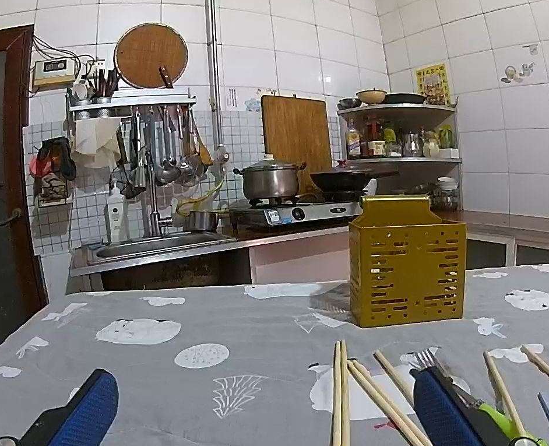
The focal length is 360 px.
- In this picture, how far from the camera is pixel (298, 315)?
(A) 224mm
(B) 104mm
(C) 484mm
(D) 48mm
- C
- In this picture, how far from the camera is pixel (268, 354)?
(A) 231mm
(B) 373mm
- B
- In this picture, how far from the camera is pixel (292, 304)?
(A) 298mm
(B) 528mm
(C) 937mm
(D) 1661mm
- B
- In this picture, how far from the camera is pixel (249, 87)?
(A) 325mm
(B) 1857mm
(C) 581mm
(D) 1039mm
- B
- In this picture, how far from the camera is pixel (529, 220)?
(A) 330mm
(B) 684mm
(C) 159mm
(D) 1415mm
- D
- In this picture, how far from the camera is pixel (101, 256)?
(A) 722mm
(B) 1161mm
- B
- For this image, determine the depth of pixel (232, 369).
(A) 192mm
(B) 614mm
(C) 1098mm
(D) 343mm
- D
